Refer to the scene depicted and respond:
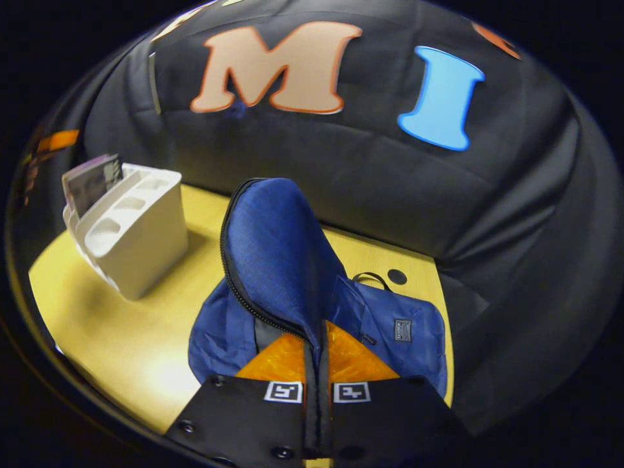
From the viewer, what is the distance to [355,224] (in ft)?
1.706

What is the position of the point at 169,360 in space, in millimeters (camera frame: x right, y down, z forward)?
(-205, 198, 186)

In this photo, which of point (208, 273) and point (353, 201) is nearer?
point (208, 273)

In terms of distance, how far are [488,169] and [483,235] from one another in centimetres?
21.1

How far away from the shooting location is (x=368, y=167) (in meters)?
0.399

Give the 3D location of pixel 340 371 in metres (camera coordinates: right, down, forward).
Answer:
(0.013, 0.075, 0.079)

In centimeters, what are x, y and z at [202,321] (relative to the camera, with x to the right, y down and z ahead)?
(-14.5, 12.8, 22.2)

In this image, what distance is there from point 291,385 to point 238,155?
51.4 cm

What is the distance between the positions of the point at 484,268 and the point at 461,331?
243mm

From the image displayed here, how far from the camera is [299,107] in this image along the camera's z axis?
0.339m

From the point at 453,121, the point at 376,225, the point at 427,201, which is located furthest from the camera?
the point at 376,225

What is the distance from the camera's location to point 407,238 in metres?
0.507

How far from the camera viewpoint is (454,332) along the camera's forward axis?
1.557 feet

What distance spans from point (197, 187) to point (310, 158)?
41.1 cm

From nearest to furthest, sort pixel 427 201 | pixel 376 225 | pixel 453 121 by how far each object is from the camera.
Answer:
pixel 453 121 → pixel 427 201 → pixel 376 225

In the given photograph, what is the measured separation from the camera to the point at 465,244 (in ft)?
1.513

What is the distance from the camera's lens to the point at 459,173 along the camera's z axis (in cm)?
34.5

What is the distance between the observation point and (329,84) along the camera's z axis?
11.66 inches

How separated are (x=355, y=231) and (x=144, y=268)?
0.495m

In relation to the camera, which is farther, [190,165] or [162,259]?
[190,165]

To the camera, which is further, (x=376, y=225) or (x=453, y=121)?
(x=376, y=225)

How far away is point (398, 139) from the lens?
1.121 ft

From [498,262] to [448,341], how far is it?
0.348 meters
